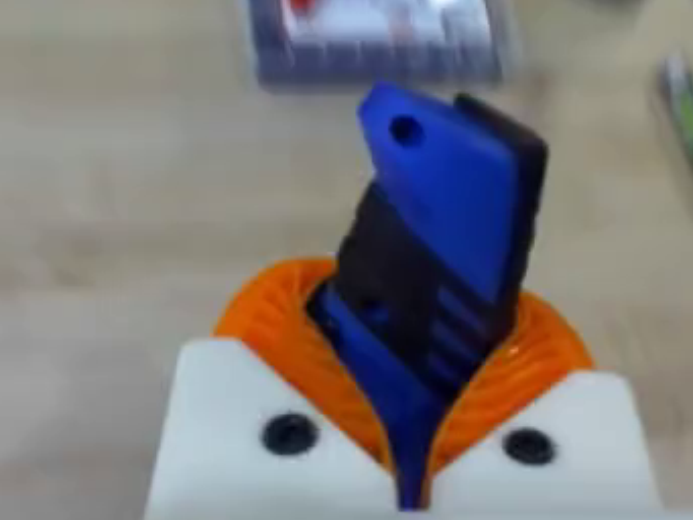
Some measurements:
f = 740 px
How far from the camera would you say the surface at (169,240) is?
Looks like 484 mm.
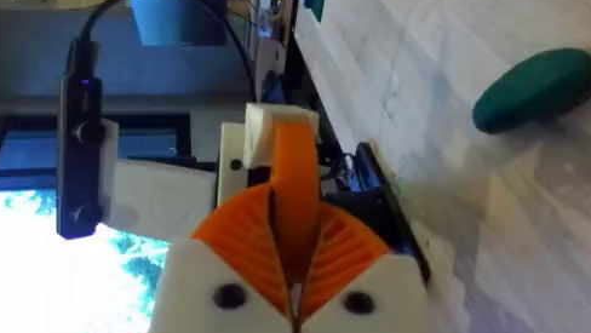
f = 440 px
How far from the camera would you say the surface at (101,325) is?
Looks like 2715 mm.
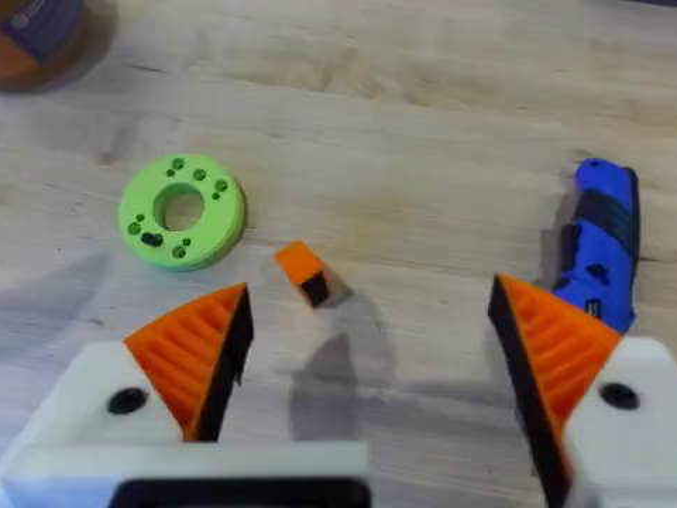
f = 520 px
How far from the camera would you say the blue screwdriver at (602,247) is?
Looks like 343 mm.
